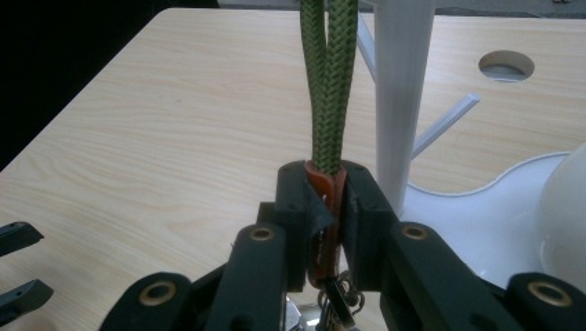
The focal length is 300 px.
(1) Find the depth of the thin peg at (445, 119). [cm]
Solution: Around 16.9 centimeters.
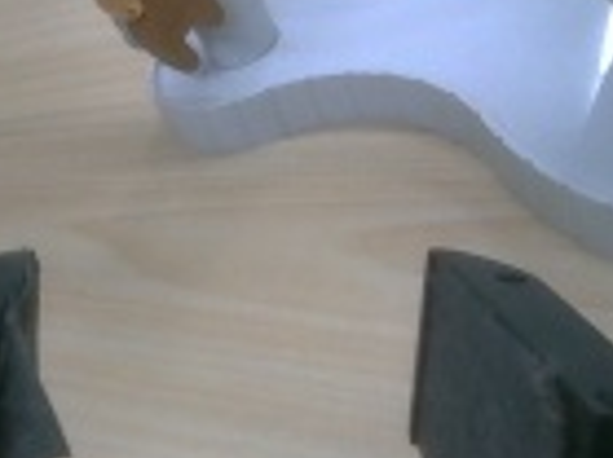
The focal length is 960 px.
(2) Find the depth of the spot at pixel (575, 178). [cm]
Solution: Around 18.9 centimeters.
